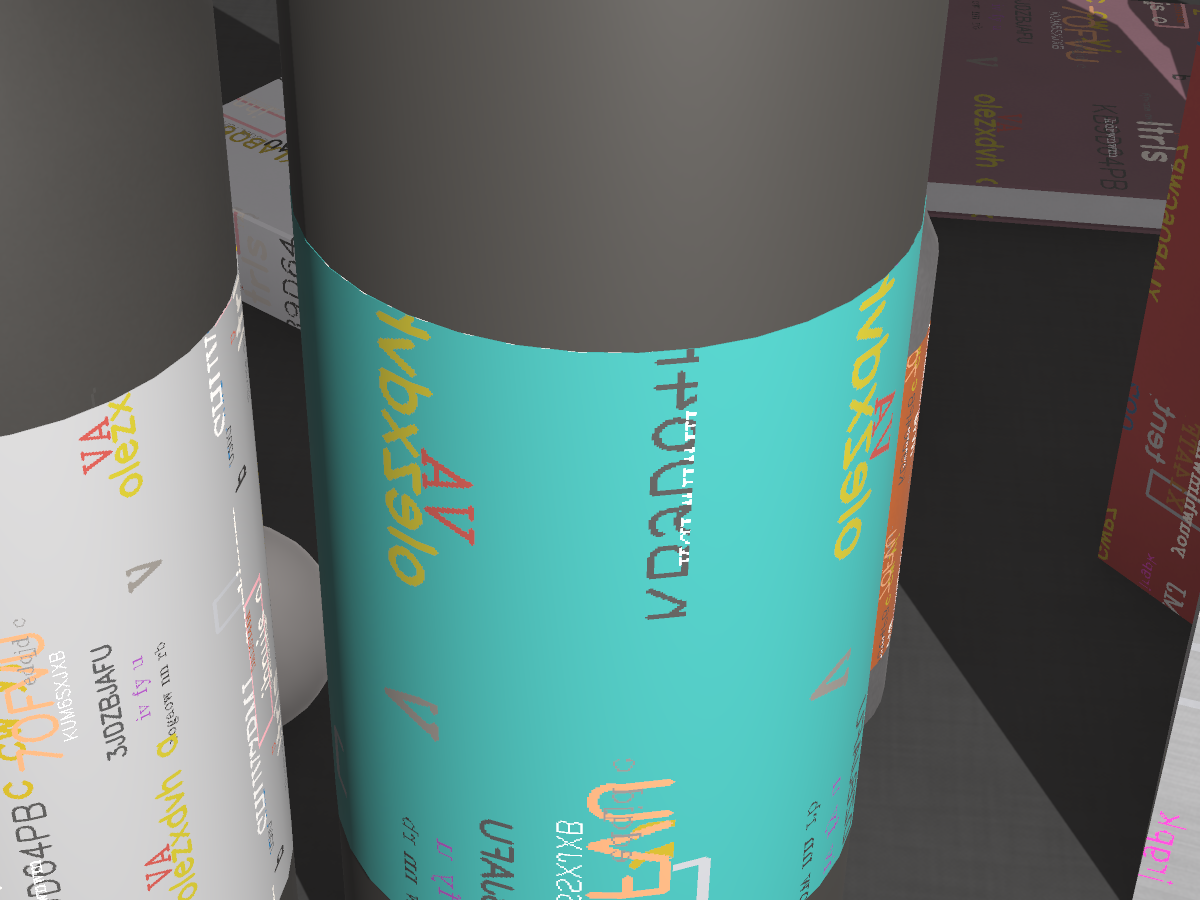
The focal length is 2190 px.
From where the picture was taken, the surface at <787, 531> is about 296 mm away.
Of the surface at <112, 533> and the surface at <1076, 529>, the more remote from the camera is the surface at <1076, 529>.
Looking through the camera, the surface at <113, 535> is about 279 mm away.
The surface at <608, 402> has a depth from the camera of 275 mm.
Taking depth into account, the surface at <66, 753> and the surface at <1076, 529> are 270 mm apart.
Along the camera's viewing axis, the surface at <66, 753> is 294 mm out.
The distance between the lens and the surface at <514, 729> is 310 mm.
